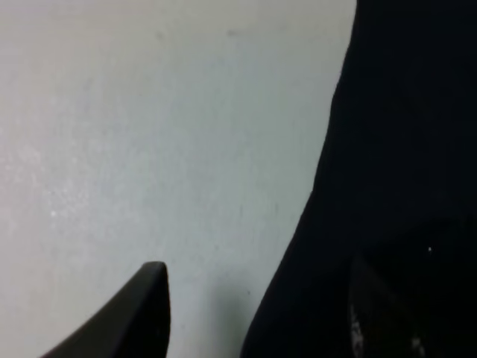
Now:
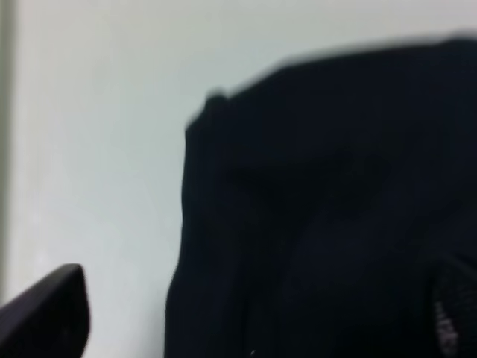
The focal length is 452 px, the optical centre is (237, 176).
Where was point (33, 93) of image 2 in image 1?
out of view
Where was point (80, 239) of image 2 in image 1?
out of view
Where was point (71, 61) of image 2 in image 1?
out of view
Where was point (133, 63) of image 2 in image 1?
out of view
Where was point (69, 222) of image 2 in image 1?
out of view
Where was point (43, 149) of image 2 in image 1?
out of view
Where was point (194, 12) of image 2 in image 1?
out of view
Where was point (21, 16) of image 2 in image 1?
out of view
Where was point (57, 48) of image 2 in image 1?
out of view
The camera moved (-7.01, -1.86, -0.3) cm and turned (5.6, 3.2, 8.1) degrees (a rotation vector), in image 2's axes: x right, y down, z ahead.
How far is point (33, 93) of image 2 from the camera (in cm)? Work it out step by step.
Match in image 1: out of view, so can't triangulate
Depth by eye ≈ 19.8 cm
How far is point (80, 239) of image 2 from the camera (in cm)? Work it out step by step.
Match in image 1: out of view, so can't triangulate
Depth by eye ≈ 18.7 cm
